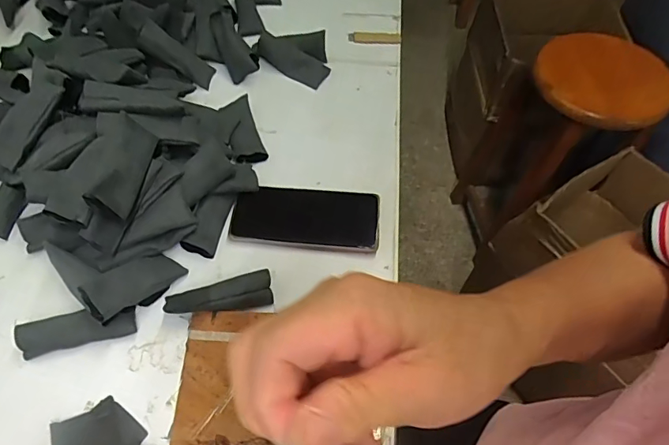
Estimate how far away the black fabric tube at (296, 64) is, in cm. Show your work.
Edges: (255, 54), (326, 54)
Physical size across the line of sight ≈ 9.9 cm
Size in pixels = 326 - 255 = 71 px
Focal length ≈ 460 px
Distance from the camera = focal length × physical size / size in pixels = 460 × 9.9 / 71 = 64.1 cm
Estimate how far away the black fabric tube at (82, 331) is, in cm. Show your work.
Edges: (15, 344), (135, 314)
Physical size across the line of sight ≈ 11.9 cm
Size in pixels = √((135 - 15)² + (344 - 314)²) = 124 px
Distance from the camera = focal length × physical size / size in pixels = 460 × 11.9 / 124 = 44.1 cm
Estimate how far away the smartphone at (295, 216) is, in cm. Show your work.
Edges: (231, 214), (378, 225)
Physical size across the line of sight ≈ 16.4 cm
Size in pixels = √((378 - 231)² + (225 - 214)²) = 147 px
Distance from the camera = focal length × physical size / size in pixels = 460 × 16.4 / 147 = 51.3 cm
